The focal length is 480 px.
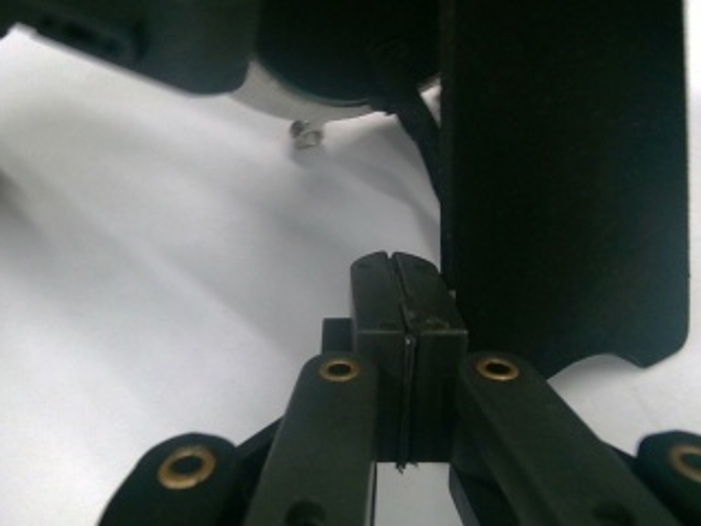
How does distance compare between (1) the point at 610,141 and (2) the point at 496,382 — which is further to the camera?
(1) the point at 610,141

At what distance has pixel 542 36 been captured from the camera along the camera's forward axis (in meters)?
0.10

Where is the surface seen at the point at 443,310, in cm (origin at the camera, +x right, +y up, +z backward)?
(1.5, -0.8, -7.8)

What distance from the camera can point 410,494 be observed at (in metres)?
0.10

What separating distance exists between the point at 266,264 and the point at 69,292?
0.199 ft

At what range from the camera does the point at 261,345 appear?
0.13 metres

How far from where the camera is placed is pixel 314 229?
0.15m

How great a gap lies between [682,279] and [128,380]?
147mm

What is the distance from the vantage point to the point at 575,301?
0.10 metres

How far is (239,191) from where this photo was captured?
6.40 inches

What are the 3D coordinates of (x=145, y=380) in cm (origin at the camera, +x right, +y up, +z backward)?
(-5.5, -3.1, -12.6)

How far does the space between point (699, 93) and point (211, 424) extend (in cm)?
20.2

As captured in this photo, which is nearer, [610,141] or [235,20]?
[235,20]

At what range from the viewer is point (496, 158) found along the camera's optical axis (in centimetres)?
10.5

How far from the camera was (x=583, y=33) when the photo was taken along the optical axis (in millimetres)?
105

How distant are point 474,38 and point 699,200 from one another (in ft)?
0.33

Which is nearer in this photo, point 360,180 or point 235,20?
point 235,20

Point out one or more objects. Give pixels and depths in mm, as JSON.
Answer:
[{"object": "black easel stand", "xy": [564, 165], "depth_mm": 109}]
